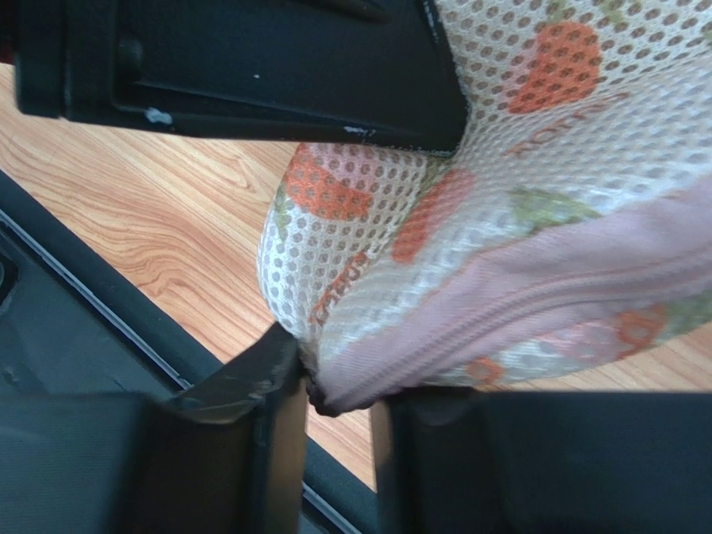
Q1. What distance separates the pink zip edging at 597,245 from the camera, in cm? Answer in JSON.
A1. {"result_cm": 7.0}

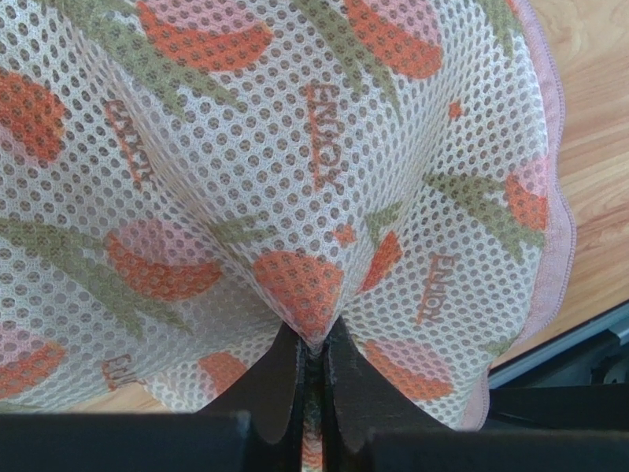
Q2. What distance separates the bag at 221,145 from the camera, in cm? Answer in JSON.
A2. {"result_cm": 10.5}

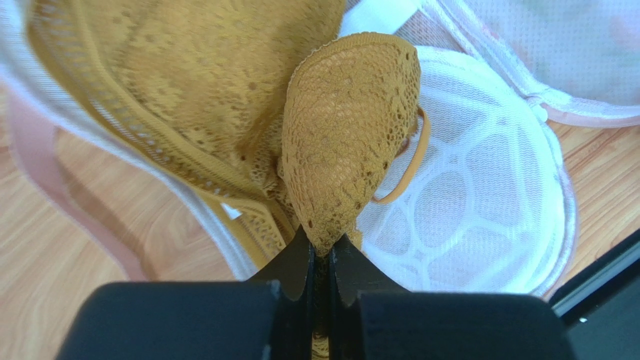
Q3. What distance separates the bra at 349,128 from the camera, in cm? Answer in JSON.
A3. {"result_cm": 10.4}

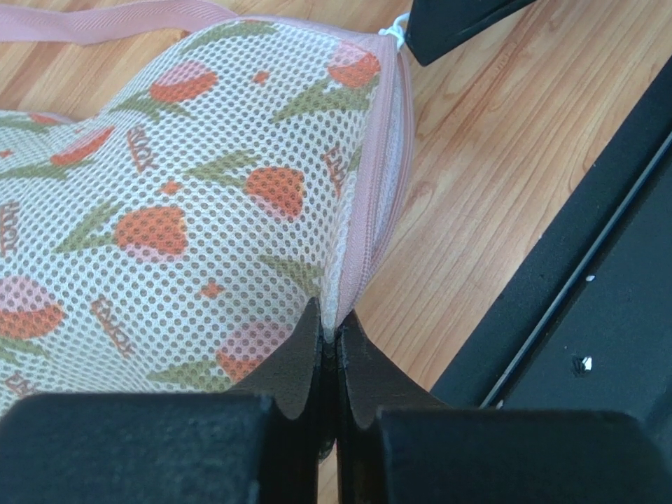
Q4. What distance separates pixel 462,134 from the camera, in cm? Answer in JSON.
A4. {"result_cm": 21.9}

